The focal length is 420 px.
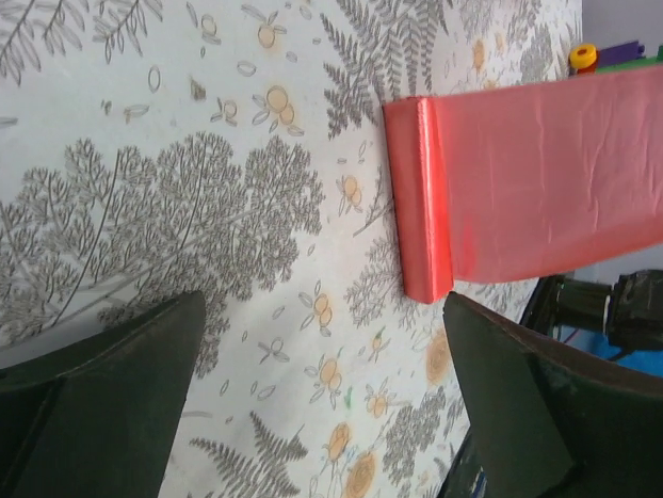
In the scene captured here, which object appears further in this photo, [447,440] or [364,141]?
[447,440]

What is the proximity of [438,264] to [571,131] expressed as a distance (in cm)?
10.0

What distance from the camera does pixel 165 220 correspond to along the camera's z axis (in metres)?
0.141

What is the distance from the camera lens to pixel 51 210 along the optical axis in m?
0.115

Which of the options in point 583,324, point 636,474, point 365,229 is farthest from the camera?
point 583,324

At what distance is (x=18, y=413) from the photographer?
0.201 ft

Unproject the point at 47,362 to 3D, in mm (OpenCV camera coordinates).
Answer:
(-58, 23, 83)

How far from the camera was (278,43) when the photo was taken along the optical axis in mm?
170

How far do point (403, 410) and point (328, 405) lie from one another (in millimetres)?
82

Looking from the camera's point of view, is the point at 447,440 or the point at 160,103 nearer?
the point at 160,103

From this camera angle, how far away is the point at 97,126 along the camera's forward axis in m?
0.122

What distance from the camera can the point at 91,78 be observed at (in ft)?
0.392

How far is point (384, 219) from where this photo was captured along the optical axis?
9.39 inches

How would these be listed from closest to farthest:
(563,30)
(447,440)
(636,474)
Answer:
(636,474), (447,440), (563,30)

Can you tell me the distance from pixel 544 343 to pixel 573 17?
1.849 ft

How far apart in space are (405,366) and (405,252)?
0.256 feet

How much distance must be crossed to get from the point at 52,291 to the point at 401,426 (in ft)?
0.752

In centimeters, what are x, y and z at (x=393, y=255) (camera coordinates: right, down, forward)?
(3.7, 0.4, 25.0)

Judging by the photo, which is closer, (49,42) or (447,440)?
(49,42)

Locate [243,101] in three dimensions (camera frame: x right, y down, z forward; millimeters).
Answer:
(-34, -56, 160)

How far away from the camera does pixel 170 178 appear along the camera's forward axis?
0.140 m

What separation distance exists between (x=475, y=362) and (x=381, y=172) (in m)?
0.136

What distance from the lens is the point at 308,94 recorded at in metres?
0.186
